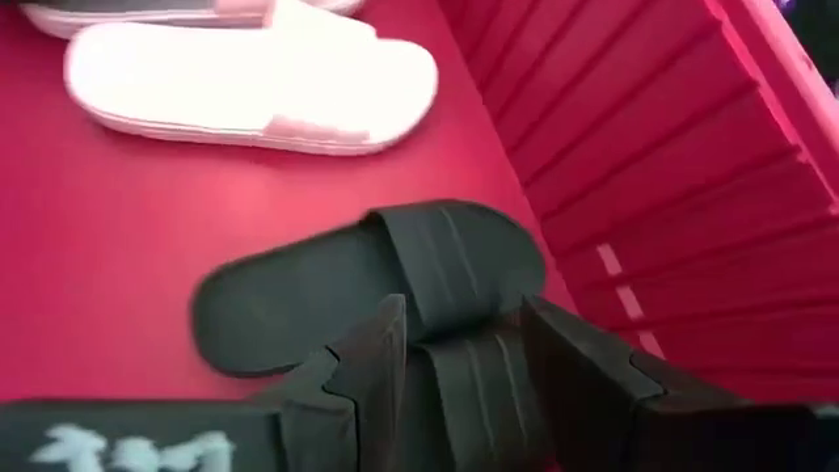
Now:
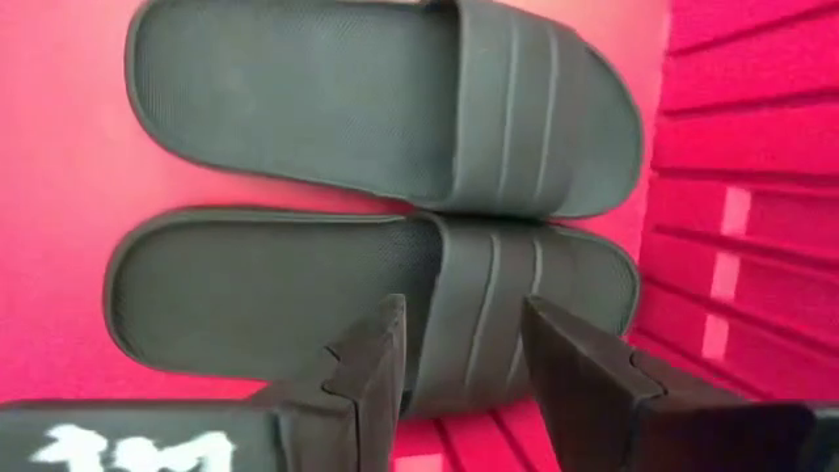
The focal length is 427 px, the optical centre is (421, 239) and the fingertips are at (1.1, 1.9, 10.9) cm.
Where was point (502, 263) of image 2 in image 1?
[479, 358]
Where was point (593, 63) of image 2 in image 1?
[476, 213]
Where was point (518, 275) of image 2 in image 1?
[494, 363]
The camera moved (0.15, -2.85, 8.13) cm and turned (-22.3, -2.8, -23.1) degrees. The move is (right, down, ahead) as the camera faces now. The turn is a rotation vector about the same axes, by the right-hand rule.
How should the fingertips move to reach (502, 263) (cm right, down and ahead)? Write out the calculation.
Same point in image 1: (479, 358)
Lens distortion: small
With the camera's turn undone = (479, 358) rotated by (22.3, 2.8, 23.1) degrees = (480, 210)
Parallax in y = 210 - 263 = -53 px
Pixels from centre = 210 - 239 = -29 px
Depth = (focal length · move down - pixels from centre · move ahead) / parallax = (427 · (-2.85) - (-29) · 8.13) / (-53) = (-1216.95 - (-235.77)) / (-53) = -981.18 / (-53) = 18.5 cm
Right of the camera = (x - centre x) · depth / focal length = (502 - 421) · 18.5 / 427 = 3.5 cm
Down from the camera = (y - centre y) · depth / focal length = (263 - 239) · 18.5 / 427 = 1.0 cm
Offset = (right, down, depth) - fingertips = (3.5, 1.0, 18.5) - (1.1, 1.9, 10.9) = (2.4, -0.9, 7.6) cm
Between the fingers? no
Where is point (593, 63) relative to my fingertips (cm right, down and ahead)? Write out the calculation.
Same point in image 1: (476, 213)
Lens distortion: small
With the camera's turn undone = (476, 213) rotated by (22.3, 2.8, 23.1) degrees = (545, 69)
Parallax in x = 545 - 593 = -48 px
Pixels from centre = 545 - 421 = 124 px
Depth = (focal length · move right - pixels from centre · move ahead) / parallax = (427 · 0.15 - 124 · 8.13) / (-48) = (64.05 - 1008.12) / (-48) = -944.07 / (-48) = 19.7 cm
Right of the camera = (x - centre x) · depth / focal length = (593 - 421) · 19.7 / 427 = 7.9 cm
Down from the camera = (y - centre y) · depth / focal length = (63 - 239) · 19.7 / 427 = -8.1 cm
Offset = (right, down, depth) - fingertips = (7.9, -8.1, 19.7) - (1.1, 1.9, 10.9) = (6.8, -10.0, 8.8) cm
Between the fingers? no
